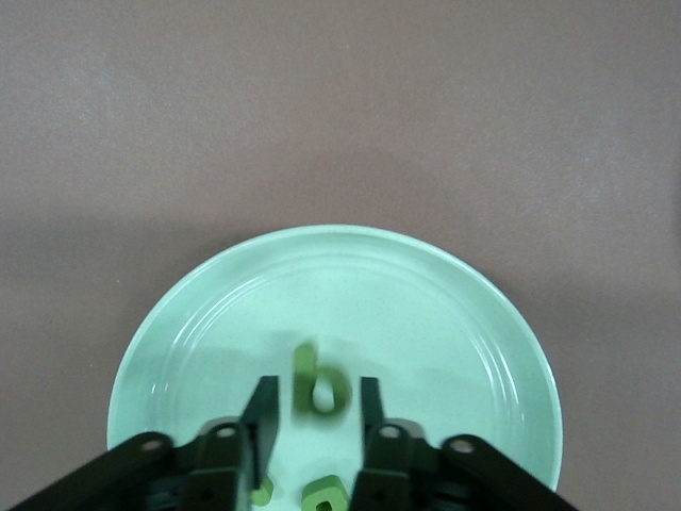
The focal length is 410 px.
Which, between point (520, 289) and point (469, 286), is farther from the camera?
point (520, 289)

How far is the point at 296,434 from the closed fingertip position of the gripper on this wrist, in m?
0.047

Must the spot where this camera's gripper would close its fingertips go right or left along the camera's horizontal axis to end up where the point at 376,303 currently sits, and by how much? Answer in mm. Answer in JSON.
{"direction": "right", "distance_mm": 25}

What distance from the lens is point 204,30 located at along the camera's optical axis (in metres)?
0.183

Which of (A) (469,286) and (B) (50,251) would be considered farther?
(B) (50,251)

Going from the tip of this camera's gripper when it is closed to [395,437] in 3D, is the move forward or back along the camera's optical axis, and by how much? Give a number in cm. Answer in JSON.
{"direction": "back", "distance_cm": 4.8}

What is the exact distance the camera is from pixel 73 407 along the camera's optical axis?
206mm

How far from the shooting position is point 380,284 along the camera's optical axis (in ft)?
0.623

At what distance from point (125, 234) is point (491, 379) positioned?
0.186 m

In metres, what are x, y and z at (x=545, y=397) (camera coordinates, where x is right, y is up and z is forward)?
(0.087, -0.059, 0.177)

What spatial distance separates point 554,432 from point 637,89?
0.516 ft

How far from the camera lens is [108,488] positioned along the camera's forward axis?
9.3 cm

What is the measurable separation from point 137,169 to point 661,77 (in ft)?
0.795

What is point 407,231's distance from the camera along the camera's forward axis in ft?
0.635

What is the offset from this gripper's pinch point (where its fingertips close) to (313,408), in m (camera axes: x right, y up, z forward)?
(-0.004, -0.009, 0.034)

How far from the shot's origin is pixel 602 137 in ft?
0.616

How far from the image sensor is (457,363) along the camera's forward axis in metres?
0.196

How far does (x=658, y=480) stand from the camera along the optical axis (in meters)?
0.208

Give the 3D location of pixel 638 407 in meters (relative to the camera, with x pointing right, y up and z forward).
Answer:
(0.147, -0.073, 0.203)

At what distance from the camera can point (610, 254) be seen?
194 millimetres

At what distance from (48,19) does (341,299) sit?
181mm

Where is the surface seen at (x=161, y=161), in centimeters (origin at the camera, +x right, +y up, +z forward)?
(-8.5, 4.6, 19.0)

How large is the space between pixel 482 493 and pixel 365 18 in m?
0.185

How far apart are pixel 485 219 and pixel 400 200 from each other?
0.134 feet
